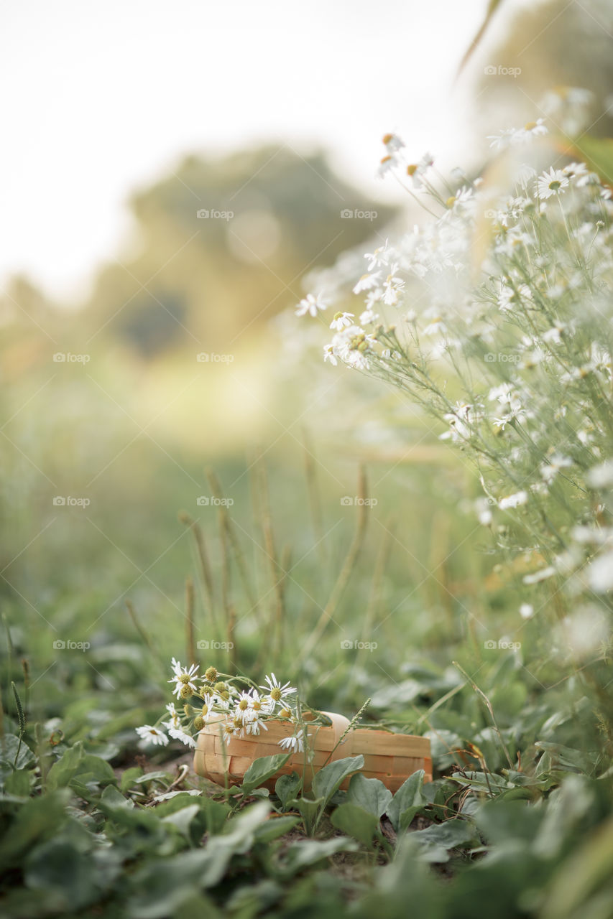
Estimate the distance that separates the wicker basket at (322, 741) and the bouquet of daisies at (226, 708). ~11.1cm
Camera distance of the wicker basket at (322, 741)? ~71.6cm
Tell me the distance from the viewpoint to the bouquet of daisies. ~66.6cm
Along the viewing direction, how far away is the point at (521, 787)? ~68.2cm
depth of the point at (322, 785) ~67.7cm
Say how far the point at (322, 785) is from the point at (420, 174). ~57.2cm
